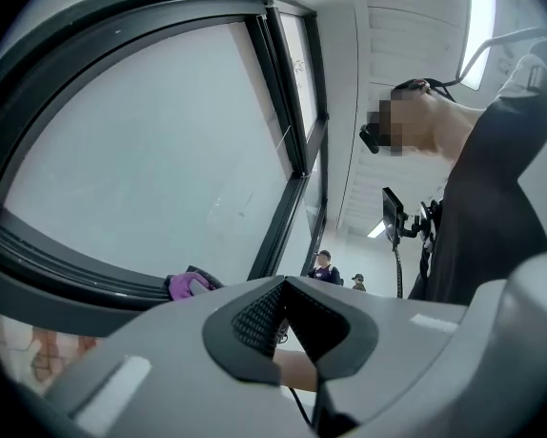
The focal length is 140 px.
the point at (186,112) camera depth: 26.1 cm.
distance from camera to the point at (253,338): 7.5 cm.
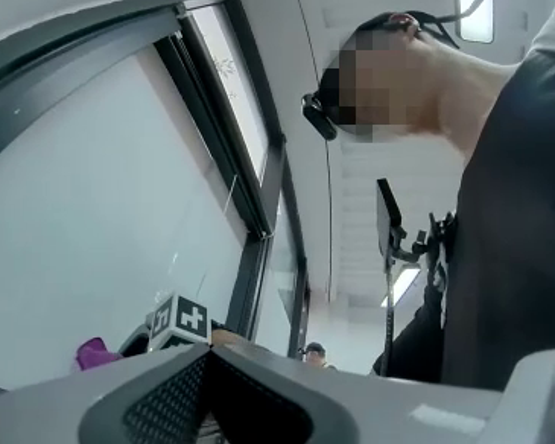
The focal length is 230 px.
the point at (123,254) camera depth: 36.6 cm.
distance from camera to the point at (301,233): 259.1 cm.
